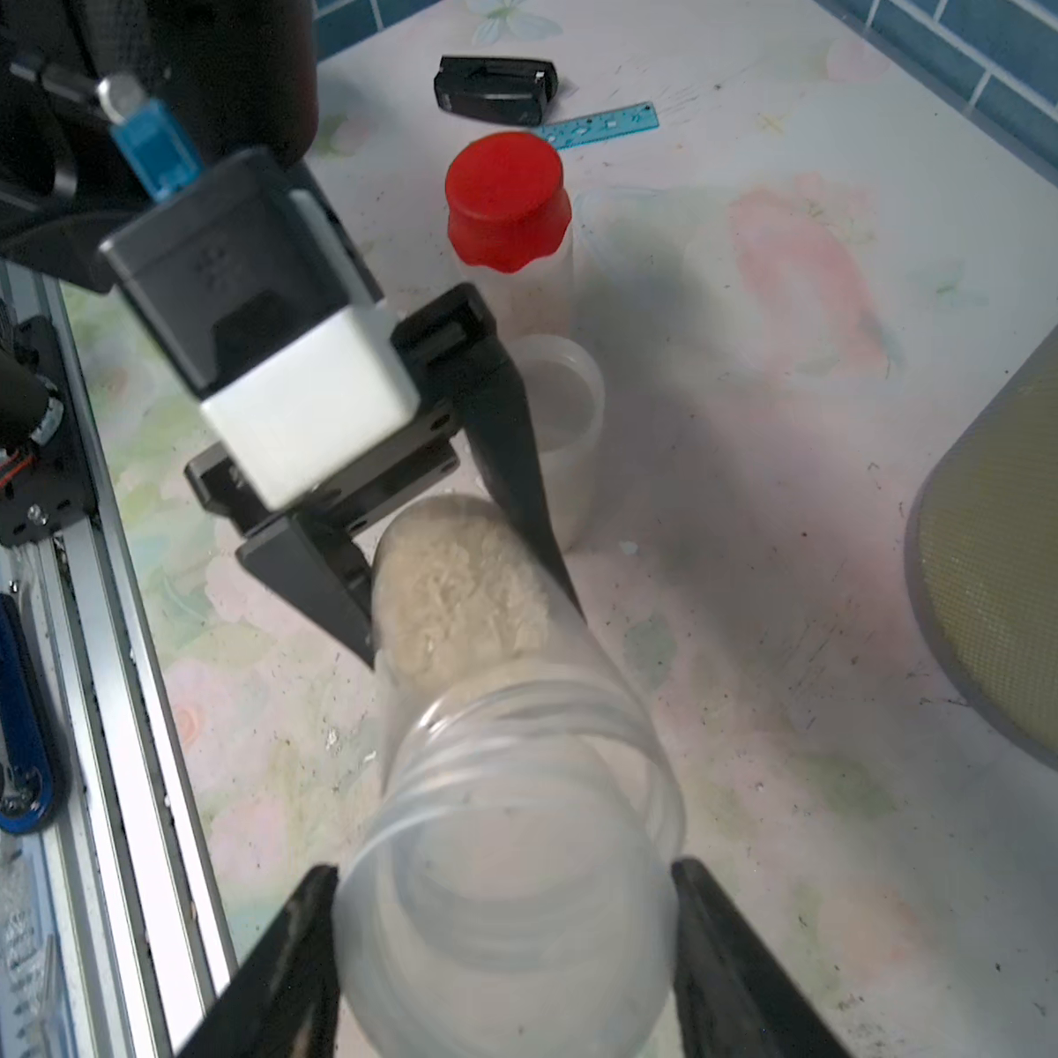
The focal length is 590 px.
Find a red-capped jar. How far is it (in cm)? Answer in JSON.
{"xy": [508, 200], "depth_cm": 32.1}
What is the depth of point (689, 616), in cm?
36.3
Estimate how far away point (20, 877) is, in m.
0.36
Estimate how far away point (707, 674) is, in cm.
35.0
